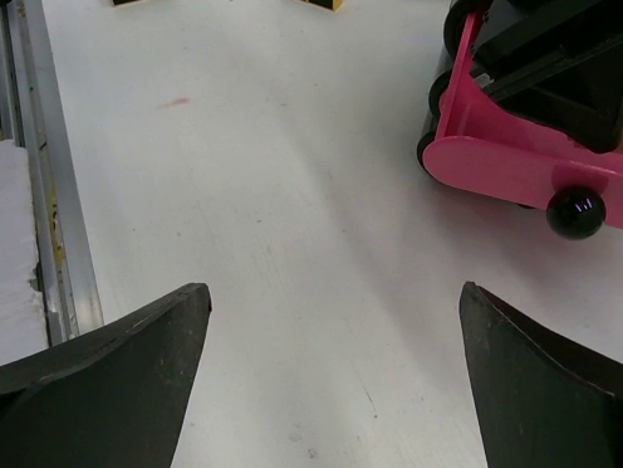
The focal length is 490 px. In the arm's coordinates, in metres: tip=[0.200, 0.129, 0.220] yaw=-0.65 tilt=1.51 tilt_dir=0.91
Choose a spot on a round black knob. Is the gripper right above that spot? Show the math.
Round black knob: at (575, 210)
Spot straight below the gripper: (319, 453)
Gap right in the image ~ 0.128 m
Gap up in the image ~ 0.092 m
Image right, in the arm's axes = (cos(yaw), sin(yaw)) = (cos(-0.65), sin(-0.65)) = (0.796, -0.605)
Image up, in the arm's axes = (-sin(yaw), cos(yaw)) = (0.605, 0.796)
Move = gap right * image right + gap up * image up = 0.128 * (0.796, -0.605) + 0.092 * (0.605, 0.796) = (0.158, -0.004) m
Target = tip + move = (0.200, 0.129) + (0.158, -0.004) = (0.358, 0.125) m
Distance to move = sqrt(0.158**2 + (-0.004)**2) = 0.158 m
Lined up (within 0.02 m)? 0.158 >= 0.02, so no
